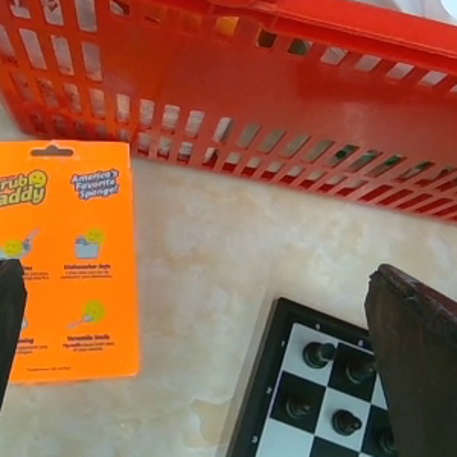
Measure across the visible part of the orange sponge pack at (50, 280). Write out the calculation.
Physical size ≈ 15.1 cm
Edges: (45, 141), (55, 381)
Apparent size = sqrt((55 - 45)^2 + (381 - 141)^2) = 240 px
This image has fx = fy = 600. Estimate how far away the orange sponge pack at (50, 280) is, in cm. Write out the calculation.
Depth = focal length * physical size / apparent size = 600 * 15.1 / 240 = 37.8 cm
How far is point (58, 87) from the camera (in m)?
0.341
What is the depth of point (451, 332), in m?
0.097
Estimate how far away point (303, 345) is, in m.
0.398
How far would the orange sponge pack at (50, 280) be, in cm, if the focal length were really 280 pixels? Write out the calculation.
Depth = focal length * physical size / apparent size = 280 * 15.1 / 240 = 17.6 cm
